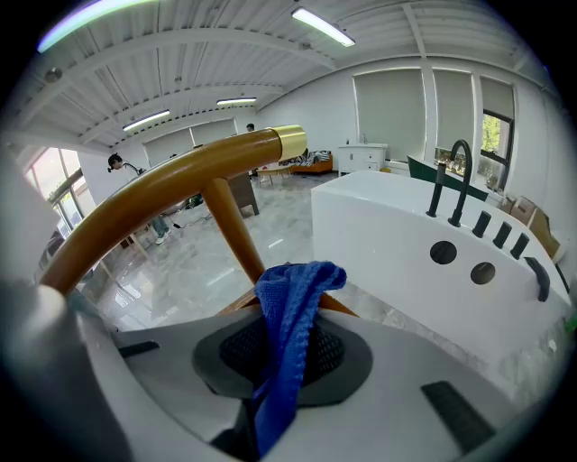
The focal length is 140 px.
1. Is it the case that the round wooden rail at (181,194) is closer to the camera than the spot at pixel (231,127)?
Yes
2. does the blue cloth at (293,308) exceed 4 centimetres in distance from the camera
Yes
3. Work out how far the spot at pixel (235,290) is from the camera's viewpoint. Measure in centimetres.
It's roughly 95.7 centimetres from the lens.
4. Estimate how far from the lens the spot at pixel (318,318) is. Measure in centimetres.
7.5 centimetres or so.
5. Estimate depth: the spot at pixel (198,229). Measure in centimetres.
196.0 centimetres or so.
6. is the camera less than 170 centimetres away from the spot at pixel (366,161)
No
